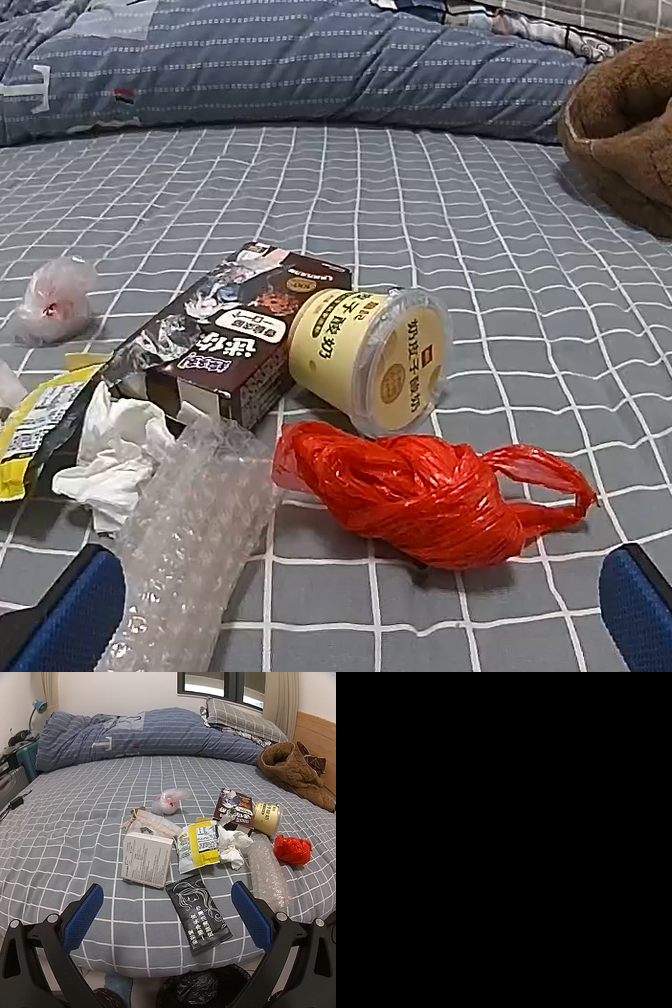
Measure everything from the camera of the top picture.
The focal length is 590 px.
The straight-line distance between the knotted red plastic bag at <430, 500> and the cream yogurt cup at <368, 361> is 86 millimeters.
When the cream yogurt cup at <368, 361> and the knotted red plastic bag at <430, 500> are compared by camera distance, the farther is the cream yogurt cup.
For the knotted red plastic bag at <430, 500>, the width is 59 millimeters.
